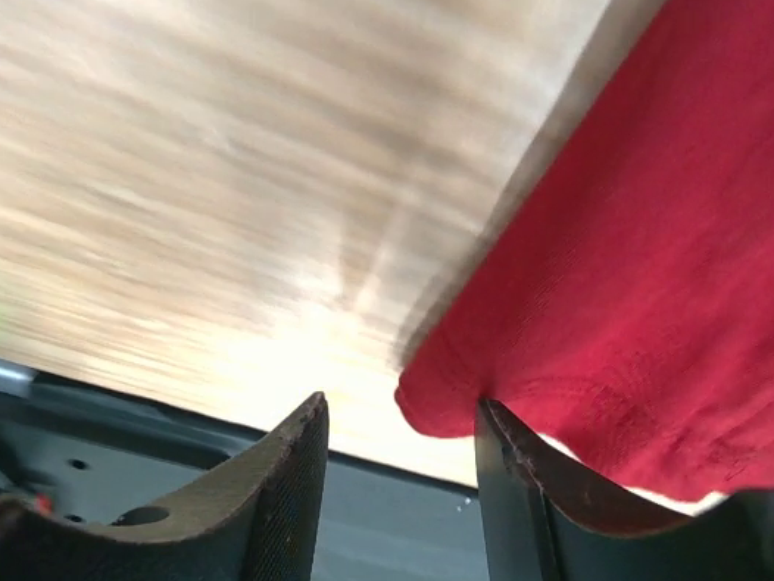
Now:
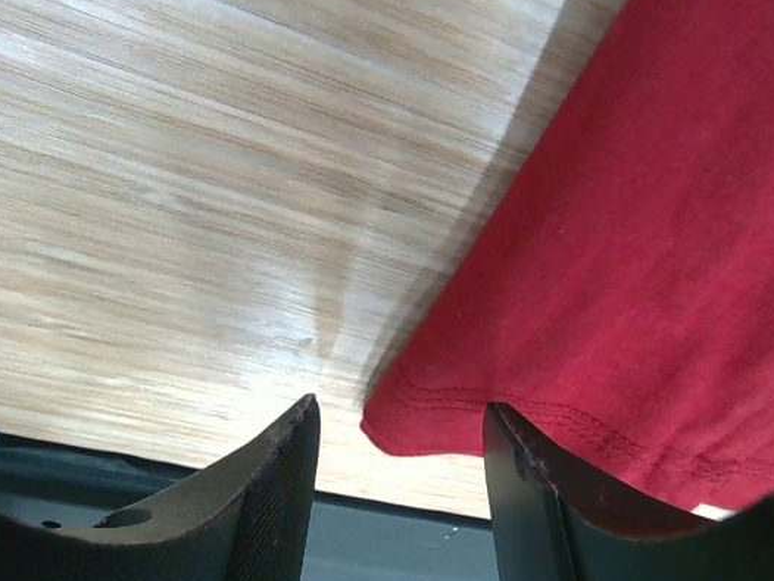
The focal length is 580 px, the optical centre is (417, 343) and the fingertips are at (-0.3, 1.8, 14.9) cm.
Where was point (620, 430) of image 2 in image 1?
[642, 406]
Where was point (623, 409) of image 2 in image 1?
[647, 386]
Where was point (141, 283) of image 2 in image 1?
[186, 225]
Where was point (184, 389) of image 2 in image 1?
[217, 336]
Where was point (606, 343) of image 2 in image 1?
[637, 319]
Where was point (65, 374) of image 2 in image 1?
[103, 313]
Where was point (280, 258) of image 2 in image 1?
[324, 209]
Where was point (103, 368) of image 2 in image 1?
[141, 310]
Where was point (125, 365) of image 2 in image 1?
[162, 308]
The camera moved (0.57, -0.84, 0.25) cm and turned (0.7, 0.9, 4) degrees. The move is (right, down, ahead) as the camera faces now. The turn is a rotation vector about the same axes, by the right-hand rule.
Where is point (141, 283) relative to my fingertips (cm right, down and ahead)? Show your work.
Match in image 1: (186, 225)
Lens distortion: small
Without the rotation = (186, 225) rotated by (-0.7, -0.9, -4) degrees = (168, 248)
Shift in y = 248 - 283 = -35 px
Pixels from centre = 248 - 343 = -95 px
Depth = (focal length × move down - pixels from centre × move ahead) / shift = (580 × (-0.84) - (-95) × 0.25) / (-35) = (-487.2 - (-23.75)) / (-35) = -463.45 / (-35) = 13.2 cm
Right of the camera = (x - centre x) × depth / focal length = (141 - 417) × 13.2 / 580 = -6.3 cm
Down from the camera = (y - centre y) × depth / focal length = (283 - 343) × 13.2 / 580 = -1.4 cm
From the fingertips = (right, down, depth) - fingertips = (-6.3, -1.4, 13.2) - (-0.3, 1.8, 14.9) = (-6.0, -3.2, -1.7) cm
Between the fingers? no
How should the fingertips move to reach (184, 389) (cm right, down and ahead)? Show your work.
Match in image 1: (217, 336)
Lens distortion: small
Without the rotation = (217, 336) rotated by (-0.7, -0.9, -4) degrees = (207, 357)
Shift in y = 357 - 389 = -32 px
Pixels from centre = 357 - 343 = 14 px
Depth = (focal length × move down - pixels from centre × move ahead) / shift = (580 × (-0.84) - 14 × 0.25) / (-32) = (-487.2 - 3.5) / (-32) = -490.7 / (-32) = 15.3 cm
Right of the camera = (x - centre x) × depth / focal length = (184 - 417) × 15.3 / 580 = -6.1 cm
Down from the camera = (y - centre y) × depth / focal length = (389 - 343) × 15.3 / 580 = 1.2 cm
From the fingertips = (right, down, depth) - fingertips = (-6.1, 1.2, 15.3) - (-0.3, 1.8, 14.9) = (-5.8, -0.6, 0.4) cm
Between the fingers? no
